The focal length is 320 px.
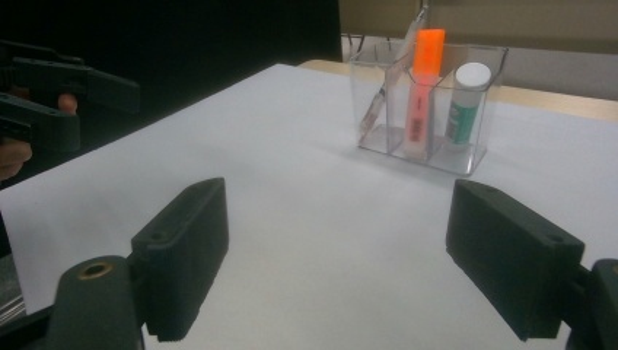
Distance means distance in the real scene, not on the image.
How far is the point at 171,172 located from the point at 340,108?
0.241m

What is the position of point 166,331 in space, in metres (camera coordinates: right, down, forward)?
(-0.031, 0.034, 0.068)

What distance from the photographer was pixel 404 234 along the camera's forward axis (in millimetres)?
256

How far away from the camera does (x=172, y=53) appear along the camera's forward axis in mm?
1015

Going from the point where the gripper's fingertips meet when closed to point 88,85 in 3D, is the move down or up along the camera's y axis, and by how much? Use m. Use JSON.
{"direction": "up", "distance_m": 0.080}

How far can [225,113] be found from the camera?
0.498 m

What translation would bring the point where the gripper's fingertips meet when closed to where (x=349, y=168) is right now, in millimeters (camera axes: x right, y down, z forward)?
(35, -17, 226)

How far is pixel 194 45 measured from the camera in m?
1.069

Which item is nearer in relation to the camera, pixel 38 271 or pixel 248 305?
pixel 248 305

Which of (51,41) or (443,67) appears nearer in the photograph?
(443,67)

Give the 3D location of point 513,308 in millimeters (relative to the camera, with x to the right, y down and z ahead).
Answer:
(48, 31, 73)

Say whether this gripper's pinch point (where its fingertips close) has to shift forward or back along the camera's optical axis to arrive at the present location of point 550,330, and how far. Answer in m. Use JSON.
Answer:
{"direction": "back", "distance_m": 0.044}

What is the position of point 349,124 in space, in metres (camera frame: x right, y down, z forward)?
(0.054, -0.067, 0.411)

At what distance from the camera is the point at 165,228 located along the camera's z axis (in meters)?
0.069

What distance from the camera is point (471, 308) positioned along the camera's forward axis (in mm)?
201

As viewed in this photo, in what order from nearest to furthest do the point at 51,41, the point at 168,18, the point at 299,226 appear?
1. the point at 299,226
2. the point at 51,41
3. the point at 168,18

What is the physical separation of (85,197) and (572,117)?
0.563 meters

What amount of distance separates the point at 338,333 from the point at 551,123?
1.070 ft

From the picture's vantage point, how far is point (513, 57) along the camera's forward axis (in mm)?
1514

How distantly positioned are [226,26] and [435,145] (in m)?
1.078

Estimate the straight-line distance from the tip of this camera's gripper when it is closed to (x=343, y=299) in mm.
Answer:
134

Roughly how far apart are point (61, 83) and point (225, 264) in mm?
189

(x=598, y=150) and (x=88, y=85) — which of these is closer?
(x=88, y=85)

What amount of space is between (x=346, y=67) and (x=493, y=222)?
1.977 feet

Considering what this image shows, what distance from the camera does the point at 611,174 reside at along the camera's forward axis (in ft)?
0.891

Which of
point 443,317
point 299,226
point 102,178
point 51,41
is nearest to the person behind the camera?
point 443,317

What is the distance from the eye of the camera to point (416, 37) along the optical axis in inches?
11.89
